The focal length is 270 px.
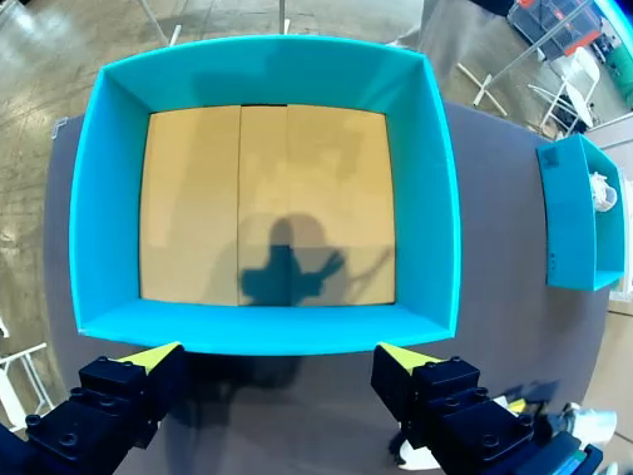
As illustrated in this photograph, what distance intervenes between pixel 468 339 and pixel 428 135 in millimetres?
335

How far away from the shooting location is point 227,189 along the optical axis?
0.33 m

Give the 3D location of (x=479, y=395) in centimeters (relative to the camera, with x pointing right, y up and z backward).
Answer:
(5.1, -4.6, -5.8)

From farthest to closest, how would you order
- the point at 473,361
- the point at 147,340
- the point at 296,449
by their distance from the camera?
the point at 473,361 → the point at 296,449 → the point at 147,340

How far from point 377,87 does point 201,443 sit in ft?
1.94

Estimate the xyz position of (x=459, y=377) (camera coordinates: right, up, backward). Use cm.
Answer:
(4.4, -4.1, -6.3)

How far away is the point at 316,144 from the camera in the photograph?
34.8cm

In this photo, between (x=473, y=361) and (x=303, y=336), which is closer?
(x=303, y=336)

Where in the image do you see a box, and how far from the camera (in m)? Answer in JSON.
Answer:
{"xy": [97, 191], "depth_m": 0.212}

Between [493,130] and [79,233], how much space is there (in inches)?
25.91

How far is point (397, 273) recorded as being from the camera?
0.35 meters

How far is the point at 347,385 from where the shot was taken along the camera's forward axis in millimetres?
346

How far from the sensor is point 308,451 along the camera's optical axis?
1.093ft

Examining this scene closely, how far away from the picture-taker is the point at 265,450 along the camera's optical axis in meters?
0.32

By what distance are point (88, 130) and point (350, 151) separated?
1.082ft

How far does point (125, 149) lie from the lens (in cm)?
26.5

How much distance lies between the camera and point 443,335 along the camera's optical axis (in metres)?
0.22

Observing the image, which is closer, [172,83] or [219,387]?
[172,83]
